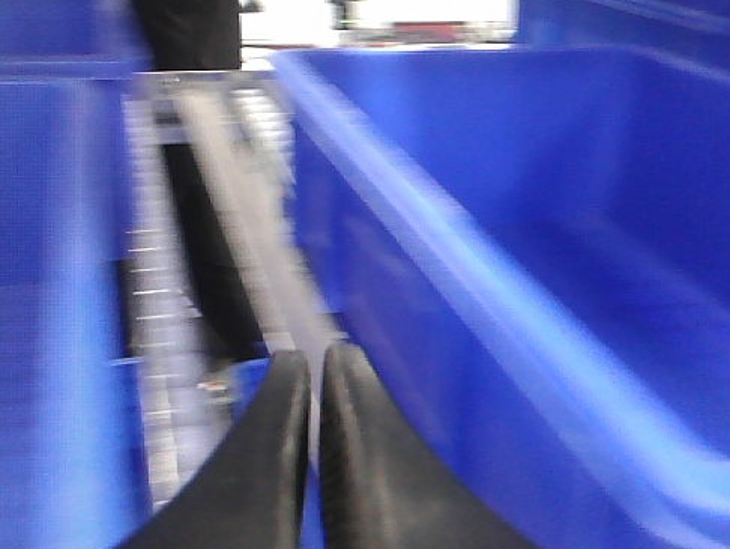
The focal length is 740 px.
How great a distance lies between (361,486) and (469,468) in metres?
0.29

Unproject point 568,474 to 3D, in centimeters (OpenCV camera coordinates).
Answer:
(6.7, 6.6, 26.0)

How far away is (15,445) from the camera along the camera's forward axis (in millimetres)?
406

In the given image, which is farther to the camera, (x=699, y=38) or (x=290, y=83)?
(x=699, y=38)

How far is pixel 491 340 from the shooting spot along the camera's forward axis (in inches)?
10.85

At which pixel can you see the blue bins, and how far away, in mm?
(576, 260), 673 mm

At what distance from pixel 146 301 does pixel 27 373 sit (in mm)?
111

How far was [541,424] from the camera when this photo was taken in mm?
271

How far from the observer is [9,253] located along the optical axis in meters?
0.51

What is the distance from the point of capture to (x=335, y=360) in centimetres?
11.5

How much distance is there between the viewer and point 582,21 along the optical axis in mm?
842

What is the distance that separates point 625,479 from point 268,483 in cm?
15.6

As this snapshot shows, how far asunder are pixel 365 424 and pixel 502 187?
608 mm

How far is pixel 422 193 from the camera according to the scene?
0.35m

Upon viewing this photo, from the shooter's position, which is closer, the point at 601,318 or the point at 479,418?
the point at 479,418

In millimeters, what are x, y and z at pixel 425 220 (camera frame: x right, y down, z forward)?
(27, -24, 329)

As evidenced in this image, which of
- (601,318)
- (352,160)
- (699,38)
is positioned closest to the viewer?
(352,160)

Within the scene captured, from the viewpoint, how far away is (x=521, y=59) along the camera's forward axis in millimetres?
628
